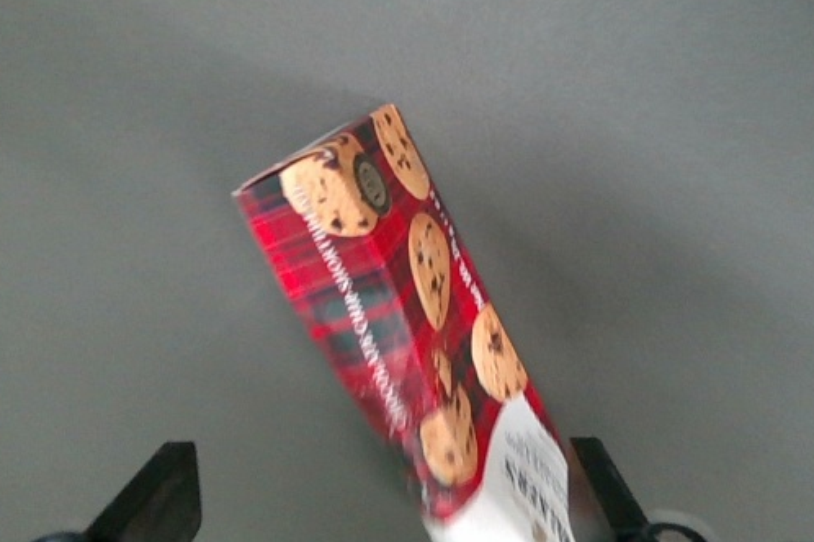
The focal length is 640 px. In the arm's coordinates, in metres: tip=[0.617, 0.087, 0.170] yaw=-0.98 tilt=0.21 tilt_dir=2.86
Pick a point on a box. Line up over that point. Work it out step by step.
Box: pixel (406, 328)
Spot straight below the gripper: (436, 285)
Offset right in the image ≈ -0.007 m
Offset up in the image ≈ -0.005 m
Image right, in the arm's axes = (cos(yaw), sin(yaw)) = (cos(-0.98), sin(-0.98)) = (0.557, -0.830)
Image up, in the arm's axes = (-sin(yaw), cos(yaw)) = (0.830, 0.557)
Move = offset right × image right + offset up × image up = -0.007 × (0.557, -0.830) + (-0.005) × (0.830, 0.557) = (-0.008, 0.003) m
Target = tip + move = (0.617, 0.087) + (-0.008, 0.003) = (0.609, 0.090) m
Distance to move = √((-0.008)² + 0.003²) = 0.009 m
Lined up before moving (within 0.02 m)? 0.009 < 0.02, so yes
